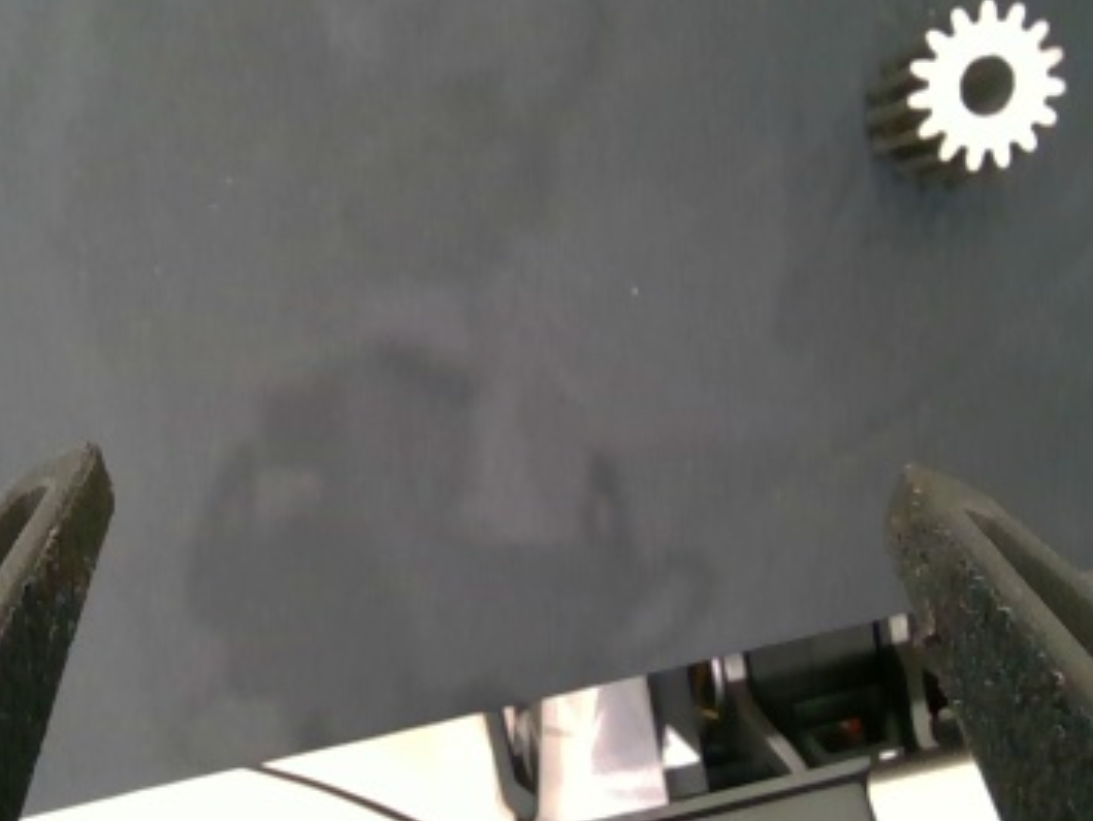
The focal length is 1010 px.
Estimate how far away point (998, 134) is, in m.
0.265
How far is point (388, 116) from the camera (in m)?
0.281
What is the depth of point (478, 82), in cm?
28.1
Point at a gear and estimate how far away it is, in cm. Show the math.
Position in the image: (961, 100)
Edge pixels: (925, 50), (1026, 151)
Apparent size = sqrt((1026 - 925)**2 + (151 - 50)**2) = 143 px
True size ~ 3.9 cm
Distance = focal length * true size / apparent size = 1010 * 3.9 / 143 = 27.5 cm
